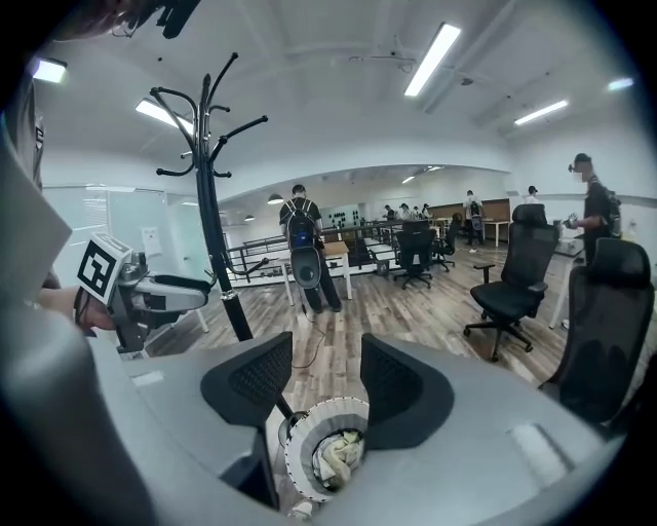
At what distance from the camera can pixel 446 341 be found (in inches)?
42.26

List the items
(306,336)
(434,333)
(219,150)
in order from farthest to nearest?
(306,336)
(434,333)
(219,150)

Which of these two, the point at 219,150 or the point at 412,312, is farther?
the point at 412,312

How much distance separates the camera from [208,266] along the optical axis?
309.2 centimetres

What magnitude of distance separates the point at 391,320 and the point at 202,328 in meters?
2.45

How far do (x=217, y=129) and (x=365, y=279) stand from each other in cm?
405.0

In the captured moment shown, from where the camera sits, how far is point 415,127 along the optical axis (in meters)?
2.37

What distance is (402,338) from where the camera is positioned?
4.155ft

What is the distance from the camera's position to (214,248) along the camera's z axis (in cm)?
37.1

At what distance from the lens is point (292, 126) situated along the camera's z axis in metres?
2.49

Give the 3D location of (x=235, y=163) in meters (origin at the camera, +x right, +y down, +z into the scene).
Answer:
(-1.919, -1.994, 2.715)

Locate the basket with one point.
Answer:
(306, 433)

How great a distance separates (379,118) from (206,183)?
3.58 m

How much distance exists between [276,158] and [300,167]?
537 millimetres

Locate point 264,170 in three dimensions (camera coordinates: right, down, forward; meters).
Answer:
(-1.243, -1.766, 2.753)

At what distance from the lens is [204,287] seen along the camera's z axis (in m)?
0.23

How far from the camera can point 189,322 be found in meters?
1.97

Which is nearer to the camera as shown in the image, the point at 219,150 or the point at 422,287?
the point at 219,150
